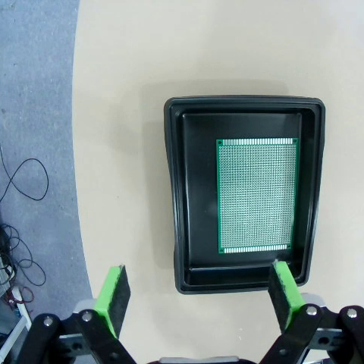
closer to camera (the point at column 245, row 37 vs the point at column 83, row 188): the point at column 245, row 37
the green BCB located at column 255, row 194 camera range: 26.0 cm
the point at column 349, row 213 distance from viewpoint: 26.4 cm
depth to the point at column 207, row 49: 22.9 cm
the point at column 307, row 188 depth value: 23.7 cm
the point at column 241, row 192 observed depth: 26.0 cm
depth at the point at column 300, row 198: 25.0 cm
